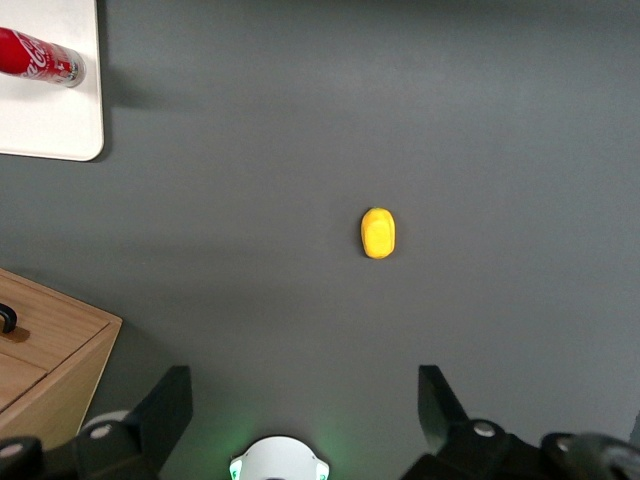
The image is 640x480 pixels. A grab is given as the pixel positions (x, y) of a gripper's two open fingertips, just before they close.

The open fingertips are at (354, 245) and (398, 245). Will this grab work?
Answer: Yes

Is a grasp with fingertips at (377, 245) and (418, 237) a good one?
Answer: No

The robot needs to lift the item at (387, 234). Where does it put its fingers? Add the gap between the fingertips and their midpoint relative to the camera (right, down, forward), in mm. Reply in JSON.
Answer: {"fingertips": [[354, 233], [398, 229]], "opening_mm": 69, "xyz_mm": [81, -14, 609]}

